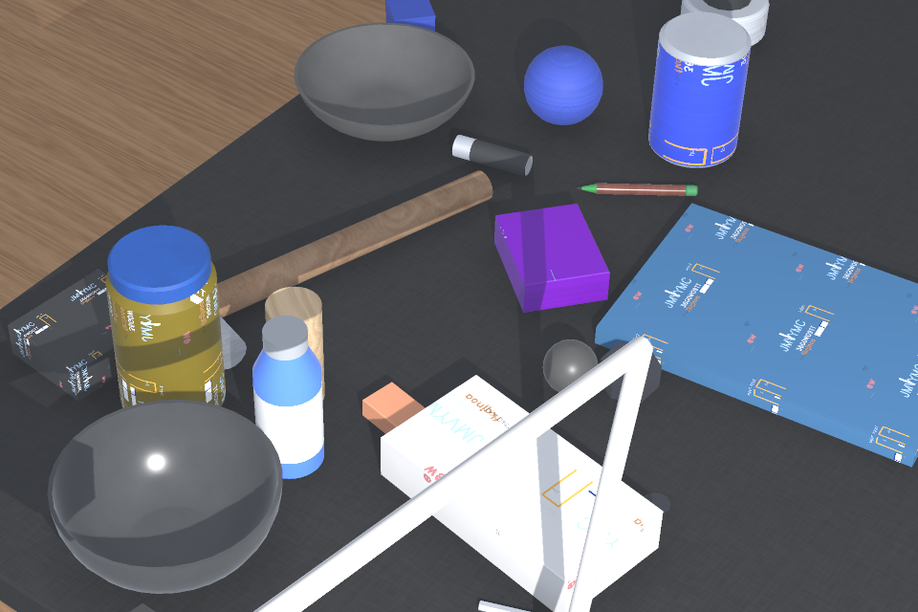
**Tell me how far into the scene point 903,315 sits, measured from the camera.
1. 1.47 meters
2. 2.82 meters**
1

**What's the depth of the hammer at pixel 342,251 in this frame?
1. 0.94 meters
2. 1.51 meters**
2

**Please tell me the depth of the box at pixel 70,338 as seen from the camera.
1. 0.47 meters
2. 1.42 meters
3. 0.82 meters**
2

